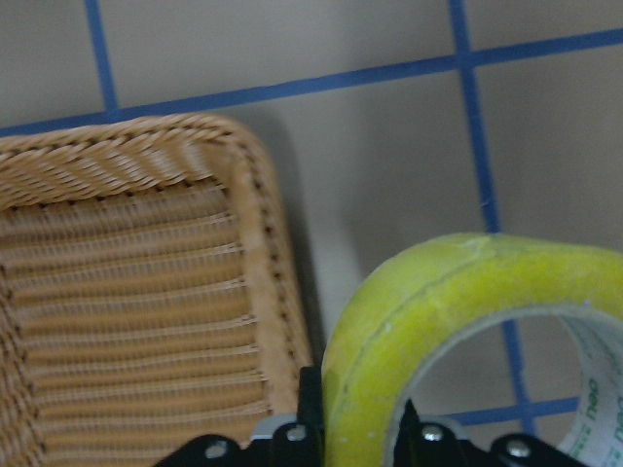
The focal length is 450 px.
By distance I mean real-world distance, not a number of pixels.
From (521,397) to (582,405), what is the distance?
0.141 metres

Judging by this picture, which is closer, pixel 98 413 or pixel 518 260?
pixel 518 260

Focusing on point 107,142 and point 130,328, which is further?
point 130,328

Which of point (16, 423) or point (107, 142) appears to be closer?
point (107, 142)

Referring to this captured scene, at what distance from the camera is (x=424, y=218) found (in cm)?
29.6

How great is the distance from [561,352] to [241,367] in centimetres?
21.1

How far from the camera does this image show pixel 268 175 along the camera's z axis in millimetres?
256

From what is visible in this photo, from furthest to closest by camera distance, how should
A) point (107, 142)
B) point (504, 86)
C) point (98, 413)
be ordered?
point (98, 413), point (504, 86), point (107, 142)

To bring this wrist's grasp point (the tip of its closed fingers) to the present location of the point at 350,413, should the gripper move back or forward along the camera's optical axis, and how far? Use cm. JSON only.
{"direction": "back", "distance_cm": 4.7}

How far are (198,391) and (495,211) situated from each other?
9.09 inches

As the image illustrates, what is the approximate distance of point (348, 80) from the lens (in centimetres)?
29.3

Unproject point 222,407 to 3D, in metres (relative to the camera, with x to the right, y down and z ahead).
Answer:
(-0.062, 0.116, 0.304)

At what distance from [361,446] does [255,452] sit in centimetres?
2.6

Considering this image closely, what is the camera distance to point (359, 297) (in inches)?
5.74

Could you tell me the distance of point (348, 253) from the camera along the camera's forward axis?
0.300 metres

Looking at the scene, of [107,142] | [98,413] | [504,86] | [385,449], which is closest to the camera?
[385,449]

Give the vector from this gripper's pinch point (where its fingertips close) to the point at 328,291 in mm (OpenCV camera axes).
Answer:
(-3, -20, 143)

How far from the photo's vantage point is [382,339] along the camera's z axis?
4.46 inches

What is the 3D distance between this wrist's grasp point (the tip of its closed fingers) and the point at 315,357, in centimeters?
15.1

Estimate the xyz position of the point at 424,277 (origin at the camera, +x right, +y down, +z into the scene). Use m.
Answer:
(0.029, 0.011, 0.117)

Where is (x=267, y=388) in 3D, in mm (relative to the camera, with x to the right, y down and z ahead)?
(-31, 102, 300)

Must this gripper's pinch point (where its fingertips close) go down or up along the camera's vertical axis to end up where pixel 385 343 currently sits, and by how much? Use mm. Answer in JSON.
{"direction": "up", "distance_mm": 30}

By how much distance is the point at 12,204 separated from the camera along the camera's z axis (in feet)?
0.967

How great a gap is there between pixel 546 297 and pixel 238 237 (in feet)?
0.695

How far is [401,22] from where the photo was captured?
28.8cm

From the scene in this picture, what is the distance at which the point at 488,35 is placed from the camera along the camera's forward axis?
0.935ft

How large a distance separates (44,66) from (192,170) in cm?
13.4
